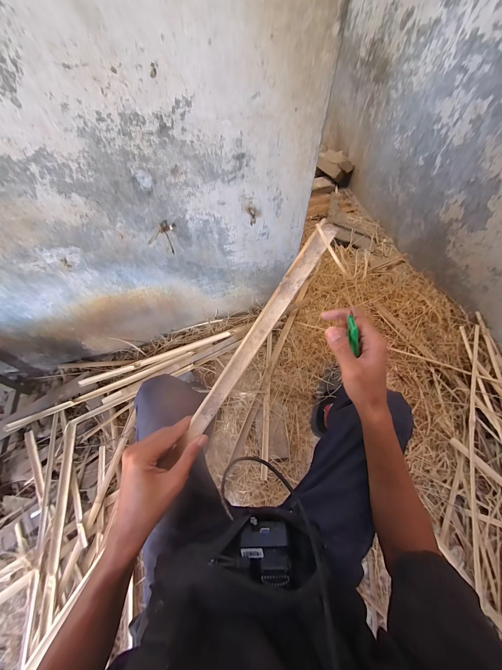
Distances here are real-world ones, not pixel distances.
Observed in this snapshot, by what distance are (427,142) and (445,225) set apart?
35.1 centimetres

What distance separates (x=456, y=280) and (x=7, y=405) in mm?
1872

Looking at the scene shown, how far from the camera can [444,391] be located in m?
0.916

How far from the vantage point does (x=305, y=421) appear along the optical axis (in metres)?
0.926

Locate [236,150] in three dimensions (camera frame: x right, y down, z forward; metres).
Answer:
(-0.032, -0.413, 0.564)

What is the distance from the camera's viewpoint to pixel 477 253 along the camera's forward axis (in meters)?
0.963

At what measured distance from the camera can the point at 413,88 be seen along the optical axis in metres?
1.039

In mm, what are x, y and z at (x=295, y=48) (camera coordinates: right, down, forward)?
(79, -512, 453)

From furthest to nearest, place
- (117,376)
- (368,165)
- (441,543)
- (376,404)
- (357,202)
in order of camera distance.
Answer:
(357,202) > (368,165) > (117,376) > (441,543) > (376,404)

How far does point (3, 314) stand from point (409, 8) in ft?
5.976

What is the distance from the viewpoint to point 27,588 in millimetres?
699

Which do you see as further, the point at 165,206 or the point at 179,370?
the point at 179,370

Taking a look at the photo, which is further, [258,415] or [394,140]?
[394,140]

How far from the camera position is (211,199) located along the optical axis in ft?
2.123

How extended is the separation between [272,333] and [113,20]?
0.881 meters

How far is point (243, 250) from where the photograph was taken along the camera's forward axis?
83.1cm

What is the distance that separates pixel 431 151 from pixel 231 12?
3.405 ft

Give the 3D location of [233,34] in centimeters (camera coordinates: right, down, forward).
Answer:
(-2.8, -49.3, 41.5)

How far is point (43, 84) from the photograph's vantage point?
15.77 inches

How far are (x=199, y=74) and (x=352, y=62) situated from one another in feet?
4.660

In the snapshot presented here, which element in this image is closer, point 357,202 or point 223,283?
point 223,283

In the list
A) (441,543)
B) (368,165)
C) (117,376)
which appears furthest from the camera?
(368,165)

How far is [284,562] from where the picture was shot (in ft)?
1.112
